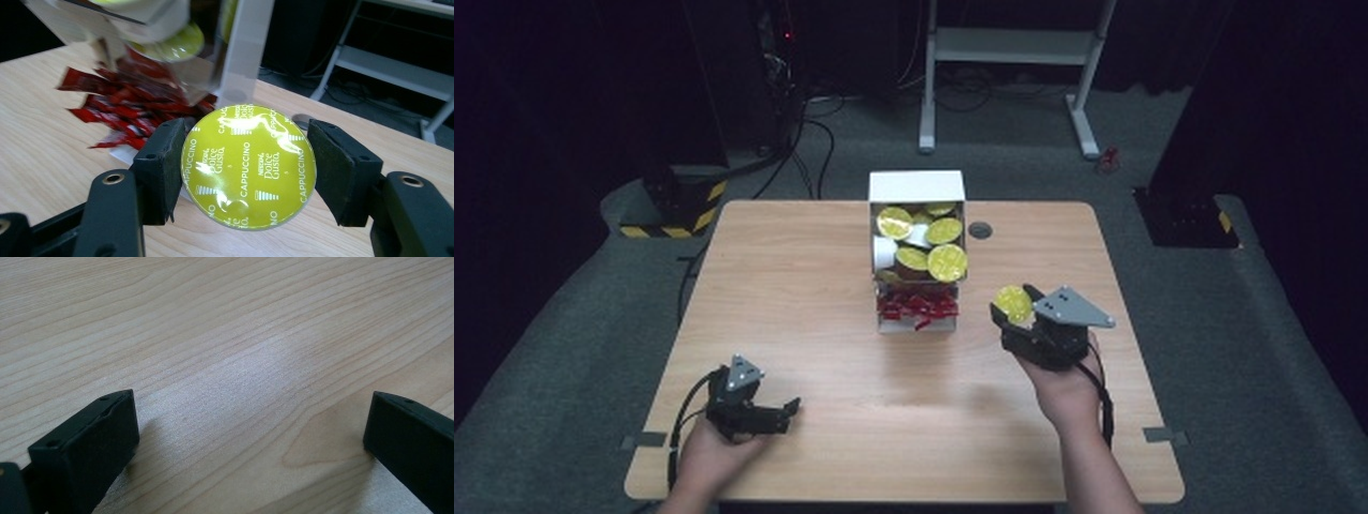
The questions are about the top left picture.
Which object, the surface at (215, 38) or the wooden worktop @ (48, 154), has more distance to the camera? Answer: The farther one is the wooden worktop @ (48, 154).
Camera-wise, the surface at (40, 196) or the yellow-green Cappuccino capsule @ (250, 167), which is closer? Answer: The yellow-green Cappuccino capsule @ (250, 167) is in front.
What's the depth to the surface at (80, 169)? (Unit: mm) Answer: The depth is 282 millimetres.
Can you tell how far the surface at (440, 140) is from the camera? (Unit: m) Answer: It's roughly 1.586 metres from the lens.
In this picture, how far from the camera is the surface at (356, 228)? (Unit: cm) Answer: 26.4 centimetres or so.
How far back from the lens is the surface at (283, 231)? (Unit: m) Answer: Approximately 0.251 metres.
